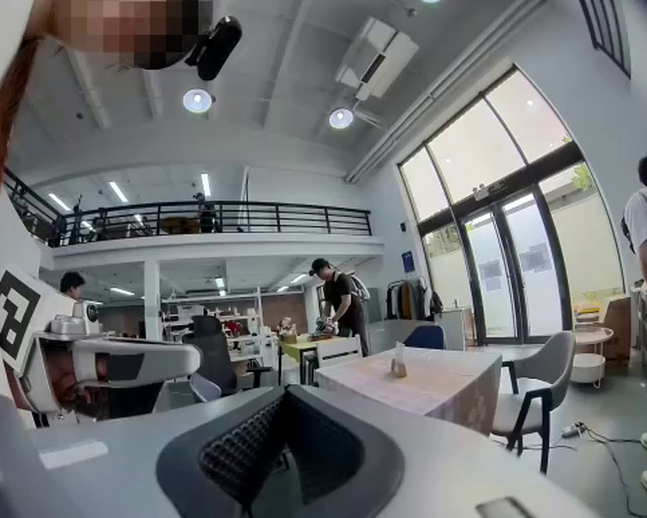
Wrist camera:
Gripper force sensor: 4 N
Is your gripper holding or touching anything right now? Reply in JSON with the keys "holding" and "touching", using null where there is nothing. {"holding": null, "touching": null}
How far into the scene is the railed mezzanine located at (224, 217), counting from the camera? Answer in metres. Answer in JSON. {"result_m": 4.20}
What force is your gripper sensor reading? My gripper force sensor reads 4 N.
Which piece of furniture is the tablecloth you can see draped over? The tablecloth is on the table in the middle of the room, beside the grey chair with dark legs.
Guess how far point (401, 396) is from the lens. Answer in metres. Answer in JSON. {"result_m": 0.59}
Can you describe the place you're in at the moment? I'm in a bright, high-ceilinged indoor space with white walls, tall glass doors and an upper level behind a black railing. There are tables, chairs and shelves around the room, and some clothes hang on a rack near the doors. A few people are about, including one in a dark top and cap standing at a table further back.
